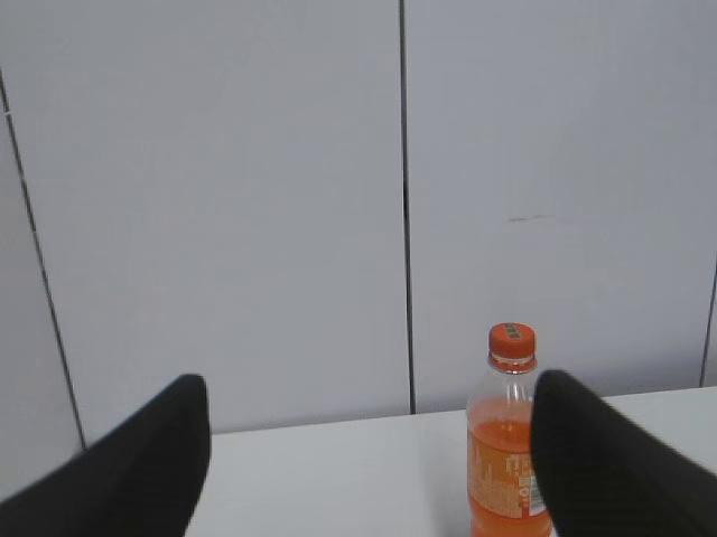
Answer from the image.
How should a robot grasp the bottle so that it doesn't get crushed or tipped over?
Close the jaws gently around its sides and keep it upright while lifting.
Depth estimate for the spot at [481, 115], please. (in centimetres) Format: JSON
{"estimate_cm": 59.3}
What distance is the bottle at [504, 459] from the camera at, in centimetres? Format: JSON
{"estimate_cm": 36.2}
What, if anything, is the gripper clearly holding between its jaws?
Nothing
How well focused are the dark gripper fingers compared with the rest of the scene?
The dark fingers look blurry, while the rest of the scene is sharper.
